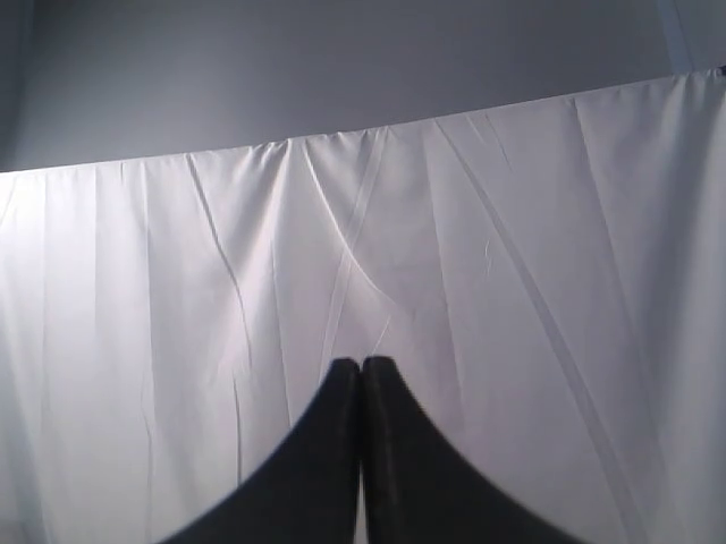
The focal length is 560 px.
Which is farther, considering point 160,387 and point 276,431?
point 160,387

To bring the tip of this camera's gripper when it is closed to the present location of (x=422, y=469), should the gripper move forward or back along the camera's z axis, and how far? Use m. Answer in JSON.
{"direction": "back", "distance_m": 0.045}

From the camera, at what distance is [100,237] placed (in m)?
1.096

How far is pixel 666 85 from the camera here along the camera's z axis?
0.908 m

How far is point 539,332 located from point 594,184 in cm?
25.5

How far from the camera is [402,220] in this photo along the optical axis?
3.147 feet

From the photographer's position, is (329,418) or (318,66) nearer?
(329,418)

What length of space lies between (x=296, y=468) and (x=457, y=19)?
120.1cm

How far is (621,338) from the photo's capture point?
0.843 m

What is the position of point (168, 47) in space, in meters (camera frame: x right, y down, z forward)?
(-0.454, -0.473, 1.324)

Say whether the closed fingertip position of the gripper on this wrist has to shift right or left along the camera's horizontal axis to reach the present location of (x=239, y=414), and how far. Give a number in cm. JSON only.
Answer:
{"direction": "left", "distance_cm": 20.4}

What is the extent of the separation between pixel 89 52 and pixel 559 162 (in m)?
1.145

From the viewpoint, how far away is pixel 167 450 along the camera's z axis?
96.5 cm

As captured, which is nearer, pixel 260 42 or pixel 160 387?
pixel 160 387

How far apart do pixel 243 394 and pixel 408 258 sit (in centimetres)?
36.3

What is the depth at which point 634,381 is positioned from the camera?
826mm

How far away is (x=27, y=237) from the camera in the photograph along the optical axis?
113.9cm

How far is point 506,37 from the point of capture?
111.3 cm

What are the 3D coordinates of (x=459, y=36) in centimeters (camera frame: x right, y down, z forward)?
(19.9, -42.9, 113.9)

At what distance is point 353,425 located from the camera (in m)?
0.091

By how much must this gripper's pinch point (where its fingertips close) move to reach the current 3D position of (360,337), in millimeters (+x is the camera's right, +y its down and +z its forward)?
(-2, 116, 809)

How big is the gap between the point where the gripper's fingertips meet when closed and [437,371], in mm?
795

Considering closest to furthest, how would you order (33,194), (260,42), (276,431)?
(276,431) < (33,194) < (260,42)

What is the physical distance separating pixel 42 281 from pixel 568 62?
1101 mm

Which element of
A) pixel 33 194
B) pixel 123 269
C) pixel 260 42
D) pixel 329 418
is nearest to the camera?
pixel 329 418

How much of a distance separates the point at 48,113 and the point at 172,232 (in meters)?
0.593

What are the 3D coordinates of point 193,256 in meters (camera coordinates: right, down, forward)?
(-0.311, 0.016, 1.034)
